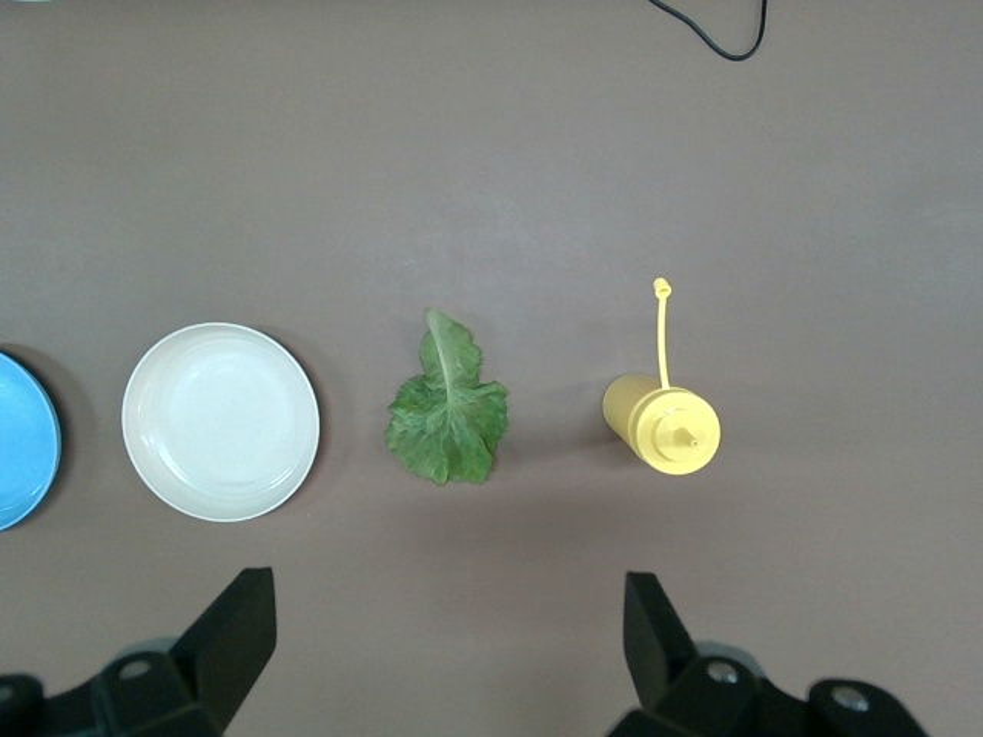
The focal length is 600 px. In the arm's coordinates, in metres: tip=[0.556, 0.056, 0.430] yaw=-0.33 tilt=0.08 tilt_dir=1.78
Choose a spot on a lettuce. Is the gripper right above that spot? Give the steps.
Lettuce: at (446, 412)
Going straight down, the gripper lands at: (498, 411)
Gap right in the image ≈ -0.050 m
Gap up in the image ≈ 0.001 m
Image right, in the arm's axes = (cos(yaw), sin(yaw)) = (cos(-0.33), sin(-0.33)) = (0.946, -0.324)
Image up, in the arm's axes = (-sin(yaw), cos(yaw)) = (0.324, 0.946)
Move = gap right · image right + gap up · image up = -0.050 · (0.946, -0.324) + 0.001 · (0.324, 0.946) = (-0.047, 0.017) m
New position = tip + move = (0.556, 0.056) + (-0.047, 0.017) = (0.509, 0.073) m
Distance to move = √((-0.047)² + 0.017²) = 0.050 m
Lined up (within 0.02 m)? 0.050 ≥ 0.02, so no
